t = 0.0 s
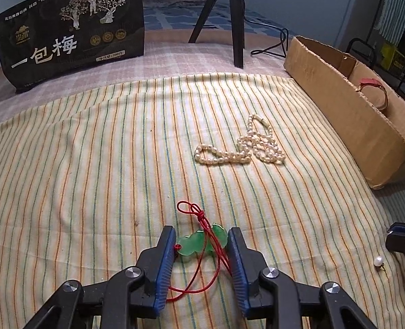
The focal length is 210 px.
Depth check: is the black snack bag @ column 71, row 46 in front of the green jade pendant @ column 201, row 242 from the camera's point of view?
no

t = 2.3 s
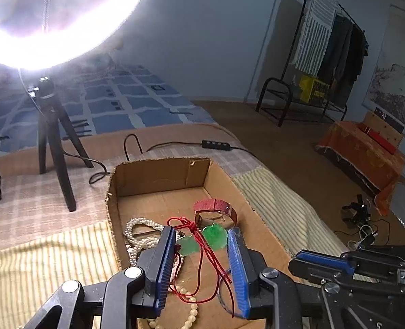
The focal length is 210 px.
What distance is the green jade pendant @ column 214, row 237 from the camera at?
roughly 11.9 cm

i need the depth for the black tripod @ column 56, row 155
roughly 25.5 cm

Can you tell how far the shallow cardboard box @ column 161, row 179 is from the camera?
roughly 33.4 cm

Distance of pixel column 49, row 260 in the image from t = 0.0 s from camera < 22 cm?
yes

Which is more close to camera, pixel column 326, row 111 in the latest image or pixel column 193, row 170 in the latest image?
pixel column 193, row 170 in the latest image

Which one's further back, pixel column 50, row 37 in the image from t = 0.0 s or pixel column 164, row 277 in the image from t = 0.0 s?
pixel column 50, row 37 in the image from t = 0.0 s

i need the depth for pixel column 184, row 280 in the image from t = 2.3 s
roughly 22.3 cm

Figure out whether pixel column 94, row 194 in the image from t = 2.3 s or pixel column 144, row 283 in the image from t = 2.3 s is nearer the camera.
pixel column 144, row 283 in the image from t = 2.3 s

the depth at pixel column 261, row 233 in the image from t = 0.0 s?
roughly 12.7 cm

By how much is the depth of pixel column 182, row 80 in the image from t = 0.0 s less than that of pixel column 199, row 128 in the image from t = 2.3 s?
35.8 cm

